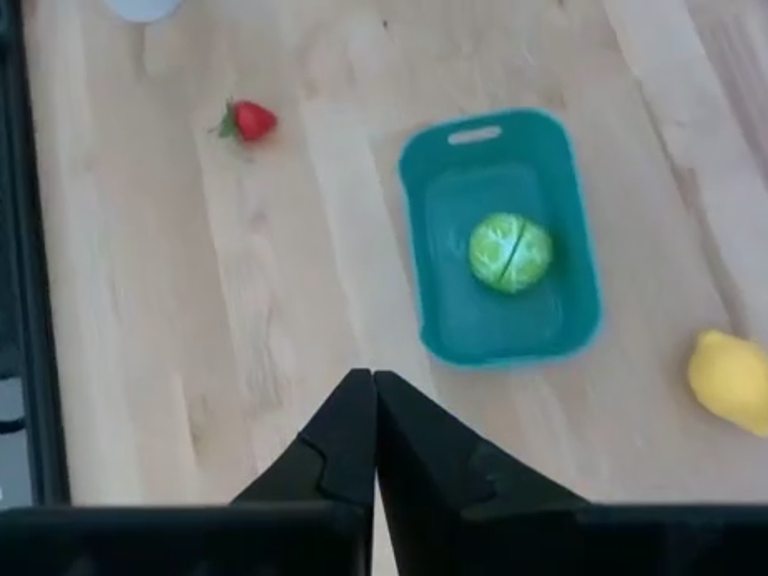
Question: If the green ball were pushed sideways toward the image's middle, would it go right or left?
Answer: left

Question: In photo terms, if a rope tied to the strawberry seen at [248, 122] is pulled rightwards, does the strawberry seen at [248, 122] move toward the centre or away from the centre?
Answer: toward the centre

Question: If the image is rotated 180 degrees, which side of the green ball does the strawberry seen at [248, 122] end up on: left or right?
Answer: right

Question: If the image is revealed gradually from the bottom up, which of the strawberry seen at [248, 122] or the green ball appears last?
Answer: the strawberry

